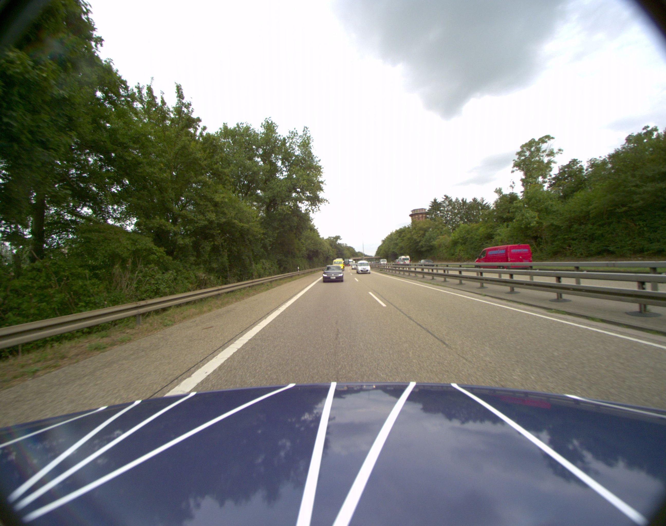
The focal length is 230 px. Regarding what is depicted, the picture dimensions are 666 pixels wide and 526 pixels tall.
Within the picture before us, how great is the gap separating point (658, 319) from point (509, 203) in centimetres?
3769

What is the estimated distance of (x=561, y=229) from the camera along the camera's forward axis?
25.1 metres

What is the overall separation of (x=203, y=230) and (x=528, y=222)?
35.3 meters

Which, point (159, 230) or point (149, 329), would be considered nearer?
point (149, 329)

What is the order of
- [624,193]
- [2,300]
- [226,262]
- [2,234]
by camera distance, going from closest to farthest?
[2,300], [2,234], [226,262], [624,193]

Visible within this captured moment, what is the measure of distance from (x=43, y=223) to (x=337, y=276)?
59.3 ft

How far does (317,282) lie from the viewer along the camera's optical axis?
66.3ft

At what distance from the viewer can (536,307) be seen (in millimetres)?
7406

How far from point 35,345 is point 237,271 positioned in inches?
637

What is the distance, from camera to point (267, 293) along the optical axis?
1385cm

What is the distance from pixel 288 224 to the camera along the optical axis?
93.8 feet

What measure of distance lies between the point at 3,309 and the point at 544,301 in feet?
48.9

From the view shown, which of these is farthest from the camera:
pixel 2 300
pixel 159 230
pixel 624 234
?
pixel 624 234

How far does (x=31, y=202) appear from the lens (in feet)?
20.1

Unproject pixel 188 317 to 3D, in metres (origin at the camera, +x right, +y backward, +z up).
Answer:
(-4.73, -7.59, -1.67)

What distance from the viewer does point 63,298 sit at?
22.7 feet

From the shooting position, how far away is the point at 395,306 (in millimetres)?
8615

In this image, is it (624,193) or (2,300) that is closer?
(2,300)

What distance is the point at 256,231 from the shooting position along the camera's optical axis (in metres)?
19.3

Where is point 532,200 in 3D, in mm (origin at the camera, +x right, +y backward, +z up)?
(23057, -27230, 7545)

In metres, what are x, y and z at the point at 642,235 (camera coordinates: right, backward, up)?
(24.19, -18.35, 2.38)

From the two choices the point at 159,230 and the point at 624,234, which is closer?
the point at 159,230

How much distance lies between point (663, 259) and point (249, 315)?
28.3 metres
